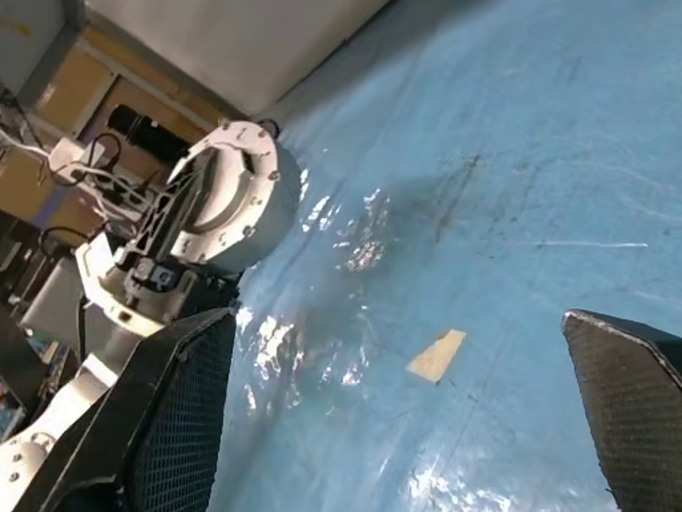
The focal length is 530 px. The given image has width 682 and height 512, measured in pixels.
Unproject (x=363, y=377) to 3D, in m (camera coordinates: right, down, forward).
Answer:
(0.013, 0.068, 0.293)

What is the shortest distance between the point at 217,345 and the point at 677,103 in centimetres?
21.7

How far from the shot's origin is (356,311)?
0.34m

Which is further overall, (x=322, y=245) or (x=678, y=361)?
(x=322, y=245)

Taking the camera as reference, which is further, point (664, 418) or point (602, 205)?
point (602, 205)

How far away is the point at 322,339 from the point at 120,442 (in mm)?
301

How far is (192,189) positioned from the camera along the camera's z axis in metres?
0.29

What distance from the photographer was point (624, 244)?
0.652 feet

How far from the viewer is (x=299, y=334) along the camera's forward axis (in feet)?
1.29

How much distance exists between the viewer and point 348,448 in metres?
0.27

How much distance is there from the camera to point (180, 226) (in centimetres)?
28.4

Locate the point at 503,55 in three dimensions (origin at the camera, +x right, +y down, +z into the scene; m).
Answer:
(0.111, -0.137, 0.362)

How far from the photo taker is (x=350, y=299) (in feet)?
1.18

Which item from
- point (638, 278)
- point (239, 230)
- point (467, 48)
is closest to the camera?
point (638, 278)

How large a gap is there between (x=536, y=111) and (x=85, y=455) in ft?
0.96

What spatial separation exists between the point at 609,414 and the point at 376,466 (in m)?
0.17

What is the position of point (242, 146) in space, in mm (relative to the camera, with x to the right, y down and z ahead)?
(-55, -61, 296)

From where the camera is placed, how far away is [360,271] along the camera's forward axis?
0.37 metres

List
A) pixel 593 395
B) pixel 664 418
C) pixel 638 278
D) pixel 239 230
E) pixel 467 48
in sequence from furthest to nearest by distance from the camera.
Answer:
1. pixel 467 48
2. pixel 239 230
3. pixel 638 278
4. pixel 593 395
5. pixel 664 418

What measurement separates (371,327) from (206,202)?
12.0 centimetres

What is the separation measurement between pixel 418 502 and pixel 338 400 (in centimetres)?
9.7

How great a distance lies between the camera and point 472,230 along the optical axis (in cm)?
28.4

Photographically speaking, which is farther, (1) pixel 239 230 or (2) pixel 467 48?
(2) pixel 467 48
